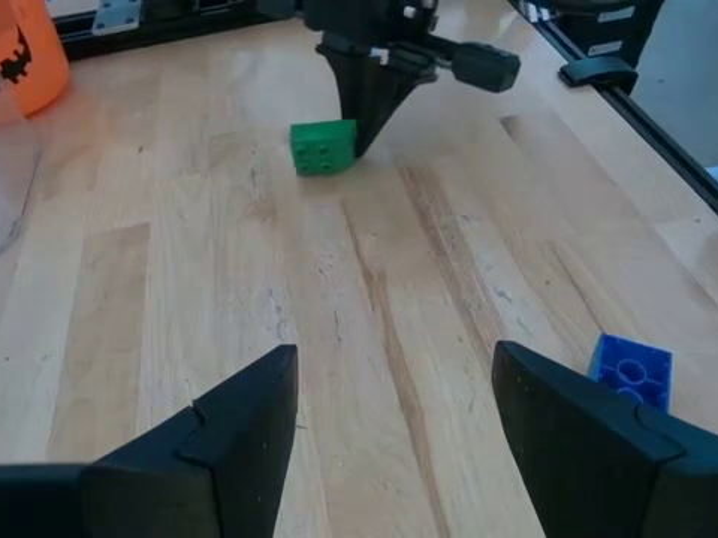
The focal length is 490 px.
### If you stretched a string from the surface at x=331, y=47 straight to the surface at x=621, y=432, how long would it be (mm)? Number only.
310

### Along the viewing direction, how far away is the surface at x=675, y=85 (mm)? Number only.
1725

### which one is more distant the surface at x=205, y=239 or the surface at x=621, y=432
surface at x=205, y=239

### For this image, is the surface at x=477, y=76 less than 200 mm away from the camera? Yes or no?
No

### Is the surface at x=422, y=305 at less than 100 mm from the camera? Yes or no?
No

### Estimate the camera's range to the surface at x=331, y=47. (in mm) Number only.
319

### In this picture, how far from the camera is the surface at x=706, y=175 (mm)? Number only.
337

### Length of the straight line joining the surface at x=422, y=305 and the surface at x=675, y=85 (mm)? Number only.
1916

